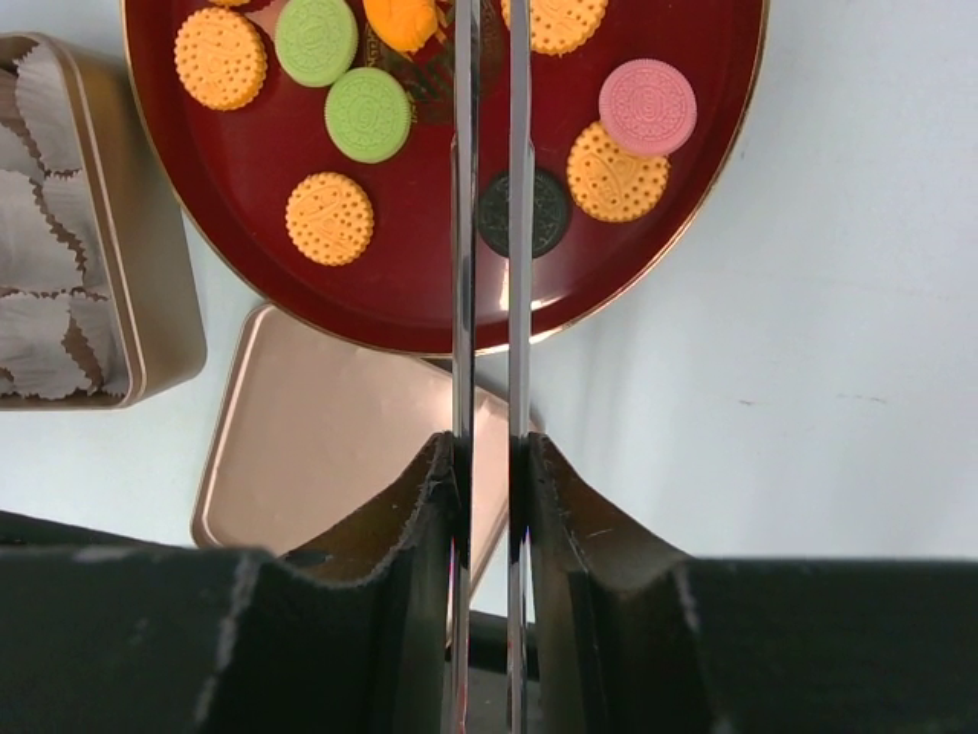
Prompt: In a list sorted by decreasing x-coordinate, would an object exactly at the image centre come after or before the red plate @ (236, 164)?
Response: before

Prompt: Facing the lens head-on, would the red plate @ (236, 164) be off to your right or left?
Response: right

